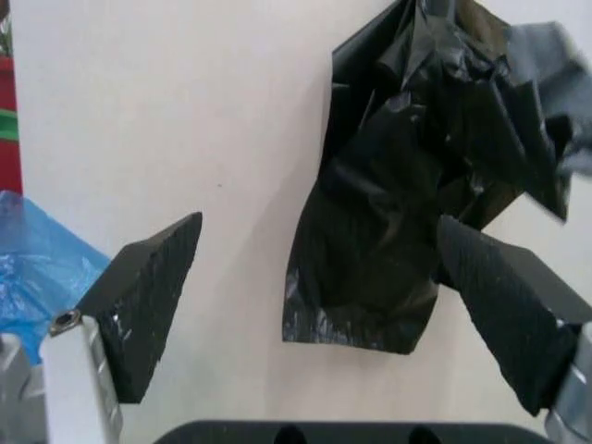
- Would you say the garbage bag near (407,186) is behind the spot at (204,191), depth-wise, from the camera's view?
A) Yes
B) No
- B) No
